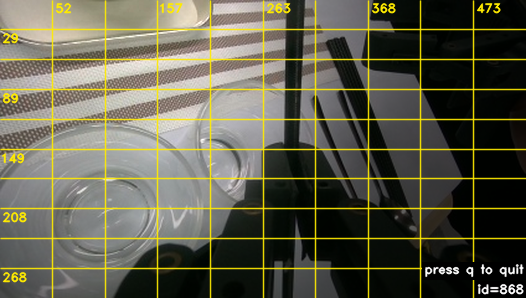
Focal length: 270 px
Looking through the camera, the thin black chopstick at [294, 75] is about 92 mm away.
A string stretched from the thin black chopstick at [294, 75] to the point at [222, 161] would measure 143 mm.
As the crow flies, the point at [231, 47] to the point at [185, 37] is 43 mm.
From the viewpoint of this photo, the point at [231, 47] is 254 mm away.
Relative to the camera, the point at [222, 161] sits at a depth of 223 mm.
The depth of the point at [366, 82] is 350 mm.
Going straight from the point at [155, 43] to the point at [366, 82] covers 258 mm.
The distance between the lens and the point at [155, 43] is 218 mm.
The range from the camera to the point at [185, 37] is 233 mm.
